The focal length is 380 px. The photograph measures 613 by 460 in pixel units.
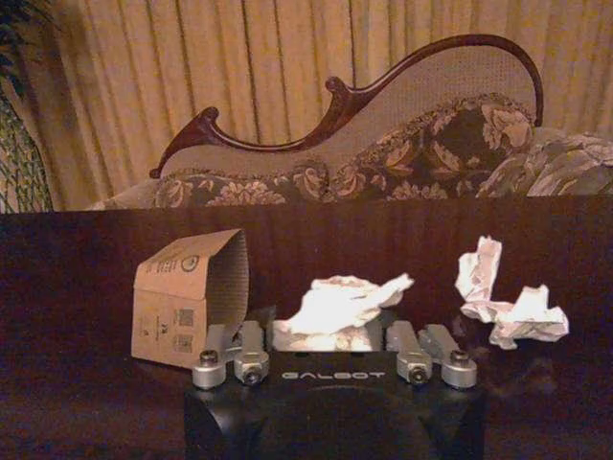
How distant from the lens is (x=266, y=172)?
62.18 inches

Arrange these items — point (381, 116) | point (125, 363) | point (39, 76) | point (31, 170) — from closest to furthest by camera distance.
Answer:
point (125, 363)
point (381, 116)
point (31, 170)
point (39, 76)

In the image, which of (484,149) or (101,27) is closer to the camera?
(484,149)

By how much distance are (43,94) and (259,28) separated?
138.2 cm

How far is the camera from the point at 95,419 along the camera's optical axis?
0.19 metres

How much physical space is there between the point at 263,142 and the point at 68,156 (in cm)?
128.5

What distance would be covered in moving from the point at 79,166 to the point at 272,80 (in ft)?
4.49

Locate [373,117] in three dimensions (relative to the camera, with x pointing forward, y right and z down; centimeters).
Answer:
(151.5, 28.3, -46.7)

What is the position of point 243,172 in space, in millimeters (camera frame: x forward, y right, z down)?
(1583, -250, -256)

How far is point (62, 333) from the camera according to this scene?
0.878 ft

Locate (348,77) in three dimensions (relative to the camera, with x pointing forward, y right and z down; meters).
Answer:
(1.967, 0.237, -0.819)

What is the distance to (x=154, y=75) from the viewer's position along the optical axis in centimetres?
213.0

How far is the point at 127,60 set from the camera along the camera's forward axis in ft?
6.94

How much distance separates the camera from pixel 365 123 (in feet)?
5.03

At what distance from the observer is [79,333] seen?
0.867 ft

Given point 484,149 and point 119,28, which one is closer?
point 484,149

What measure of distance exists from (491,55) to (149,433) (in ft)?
5.36

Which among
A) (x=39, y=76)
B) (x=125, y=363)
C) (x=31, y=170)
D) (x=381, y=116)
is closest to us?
(x=125, y=363)

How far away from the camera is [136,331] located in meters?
0.23

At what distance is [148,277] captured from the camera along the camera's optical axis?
0.771 feet

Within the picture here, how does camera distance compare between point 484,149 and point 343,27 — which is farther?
point 343,27

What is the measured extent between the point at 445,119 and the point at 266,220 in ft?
3.41

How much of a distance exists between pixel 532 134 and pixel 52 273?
141.6 cm
